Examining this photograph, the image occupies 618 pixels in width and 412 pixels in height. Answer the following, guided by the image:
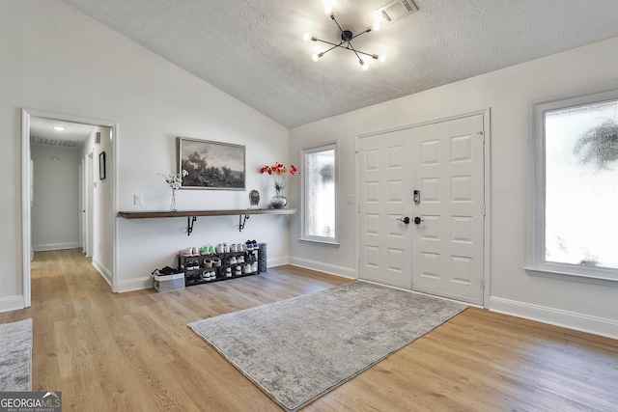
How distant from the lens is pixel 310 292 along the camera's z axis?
12.4 ft

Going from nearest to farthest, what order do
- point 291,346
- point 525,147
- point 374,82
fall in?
point 291,346, point 525,147, point 374,82

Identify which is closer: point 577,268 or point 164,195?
point 577,268

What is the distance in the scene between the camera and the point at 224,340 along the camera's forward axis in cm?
246

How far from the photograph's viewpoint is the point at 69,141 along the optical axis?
667 cm

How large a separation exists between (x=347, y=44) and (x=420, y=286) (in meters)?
2.88

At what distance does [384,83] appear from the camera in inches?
146

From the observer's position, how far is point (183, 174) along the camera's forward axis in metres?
4.15

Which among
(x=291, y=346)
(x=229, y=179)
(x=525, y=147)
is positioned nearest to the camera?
(x=291, y=346)

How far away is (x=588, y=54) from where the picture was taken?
2.63 meters

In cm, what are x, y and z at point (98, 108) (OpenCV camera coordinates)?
(-249, -115, 364)

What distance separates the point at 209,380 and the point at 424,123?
3.37 meters

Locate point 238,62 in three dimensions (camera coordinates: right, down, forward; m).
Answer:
(-0.89, -1.82, 3.90)

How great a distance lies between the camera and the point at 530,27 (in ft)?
8.45

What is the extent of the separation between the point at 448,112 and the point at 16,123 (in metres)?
4.61

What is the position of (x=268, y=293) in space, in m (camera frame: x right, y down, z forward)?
(-0.49, 1.08, 3.78)

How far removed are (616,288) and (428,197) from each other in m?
1.76

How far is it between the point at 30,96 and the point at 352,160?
3806mm

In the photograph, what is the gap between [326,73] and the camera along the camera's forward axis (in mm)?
3793

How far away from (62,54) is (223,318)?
3.39 metres

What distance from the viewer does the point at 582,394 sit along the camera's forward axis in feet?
5.87

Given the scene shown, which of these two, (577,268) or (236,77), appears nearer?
(577,268)

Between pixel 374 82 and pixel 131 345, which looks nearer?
pixel 131 345
